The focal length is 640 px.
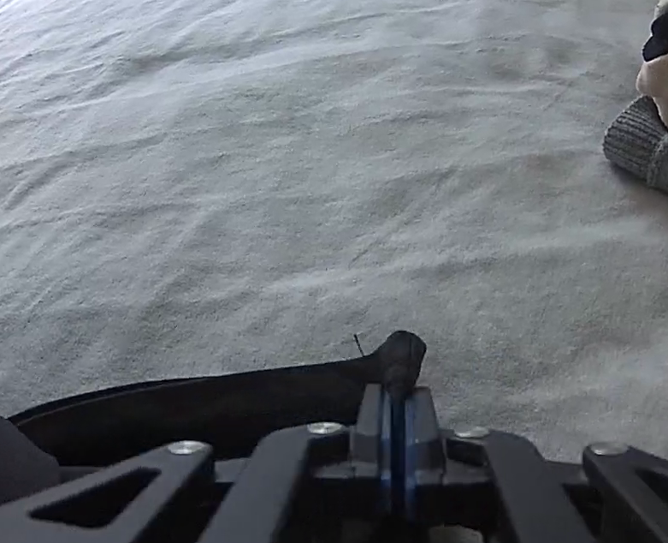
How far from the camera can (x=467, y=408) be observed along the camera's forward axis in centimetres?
16.6

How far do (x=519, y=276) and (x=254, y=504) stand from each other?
0.147m

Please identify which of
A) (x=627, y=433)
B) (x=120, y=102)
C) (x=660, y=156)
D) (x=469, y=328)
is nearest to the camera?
(x=627, y=433)

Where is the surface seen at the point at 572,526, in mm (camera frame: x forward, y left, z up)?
(65, -27, -30)

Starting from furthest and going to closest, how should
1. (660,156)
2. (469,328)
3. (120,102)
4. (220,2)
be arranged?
(220,2) → (120,102) → (660,156) → (469,328)

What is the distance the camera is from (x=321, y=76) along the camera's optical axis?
12.89 inches

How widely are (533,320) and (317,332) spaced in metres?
0.066

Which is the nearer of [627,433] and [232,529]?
[232,529]

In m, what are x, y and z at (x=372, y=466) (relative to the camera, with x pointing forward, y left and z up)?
(0.098, -0.006, -0.031)

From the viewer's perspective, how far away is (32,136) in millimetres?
333

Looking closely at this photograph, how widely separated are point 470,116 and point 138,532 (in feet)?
0.816

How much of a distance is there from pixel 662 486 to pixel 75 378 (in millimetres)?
175

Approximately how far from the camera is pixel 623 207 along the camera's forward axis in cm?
22.0

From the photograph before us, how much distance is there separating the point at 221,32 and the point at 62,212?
19.4cm

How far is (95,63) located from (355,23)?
0.591 feet

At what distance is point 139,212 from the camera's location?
259 millimetres

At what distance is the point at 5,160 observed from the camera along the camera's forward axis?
0.319 metres

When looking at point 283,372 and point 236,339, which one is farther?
point 236,339

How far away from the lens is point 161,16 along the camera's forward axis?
44.9 cm

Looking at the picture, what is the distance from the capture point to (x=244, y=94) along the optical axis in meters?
0.325

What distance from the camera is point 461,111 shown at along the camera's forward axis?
0.282 metres

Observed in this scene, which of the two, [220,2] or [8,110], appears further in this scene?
[220,2]

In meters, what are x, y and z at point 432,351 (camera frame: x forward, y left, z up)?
(0.182, -0.028, -0.023)
